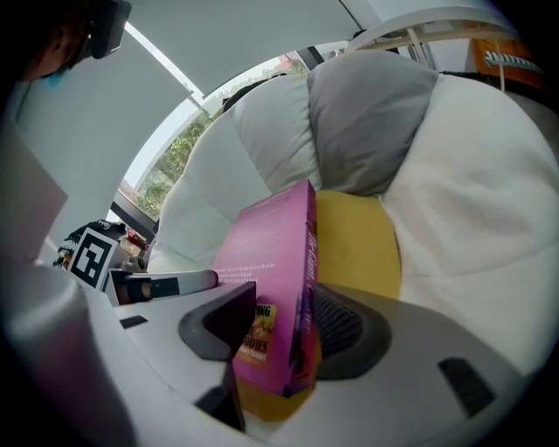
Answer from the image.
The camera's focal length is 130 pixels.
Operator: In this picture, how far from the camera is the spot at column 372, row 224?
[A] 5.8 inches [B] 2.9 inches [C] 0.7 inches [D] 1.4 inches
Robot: [A] 5.8 inches
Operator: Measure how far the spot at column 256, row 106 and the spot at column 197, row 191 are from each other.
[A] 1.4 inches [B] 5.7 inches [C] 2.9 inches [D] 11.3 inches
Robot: [D] 11.3 inches
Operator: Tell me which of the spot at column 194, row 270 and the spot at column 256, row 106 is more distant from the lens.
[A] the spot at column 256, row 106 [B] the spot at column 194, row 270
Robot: [B] the spot at column 194, row 270
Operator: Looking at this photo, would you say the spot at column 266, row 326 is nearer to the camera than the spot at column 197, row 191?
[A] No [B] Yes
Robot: [B] Yes
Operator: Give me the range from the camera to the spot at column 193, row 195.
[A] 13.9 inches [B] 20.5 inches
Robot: [A] 13.9 inches
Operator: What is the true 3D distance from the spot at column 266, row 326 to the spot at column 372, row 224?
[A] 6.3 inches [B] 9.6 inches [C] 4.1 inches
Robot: [A] 6.3 inches
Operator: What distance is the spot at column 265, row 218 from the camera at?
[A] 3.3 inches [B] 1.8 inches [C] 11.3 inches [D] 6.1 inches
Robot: [D] 6.1 inches
